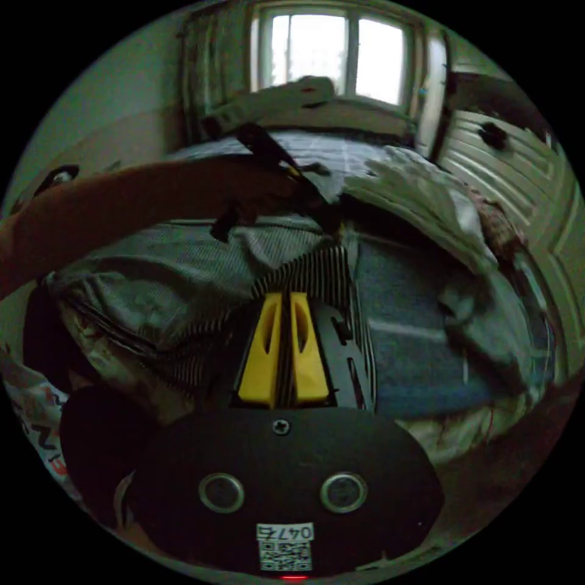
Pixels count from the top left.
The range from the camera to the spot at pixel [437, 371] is 22.0 cm.
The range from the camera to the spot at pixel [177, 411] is 20.2 cm.
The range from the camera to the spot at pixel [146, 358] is 22.9 cm.
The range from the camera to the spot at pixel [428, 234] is 32.2 cm.
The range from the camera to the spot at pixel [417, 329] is 26.6 cm.
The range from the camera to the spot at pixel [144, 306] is 27.7 cm.
